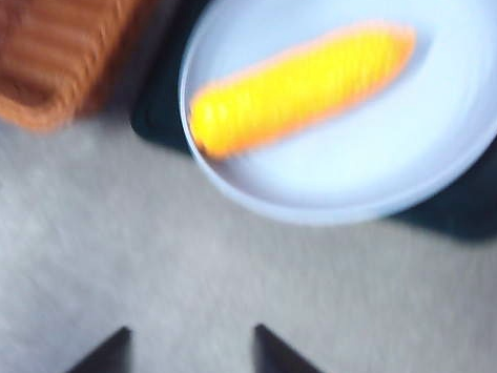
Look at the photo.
[request] Estimate how far the basket @ (40, 39) sits to the left or right of the gripper tips. Tell me briefly.
[reply] 135 mm to the left to line up with the basket @ (40, 39).
[request] Is the corn @ (303, 85) positioned less than 500 mm from the arm's fingertips?
[reply] yes
[request] distance from camera to the basket @ (40, 39)? Tell me briefly.
[reply] 428 mm, roughly.
[request] in my own camera frame should I move up or down so I'm pointing straight at the basket @ (40, 39)
Tell me briefly.
[reply] Looks like up.
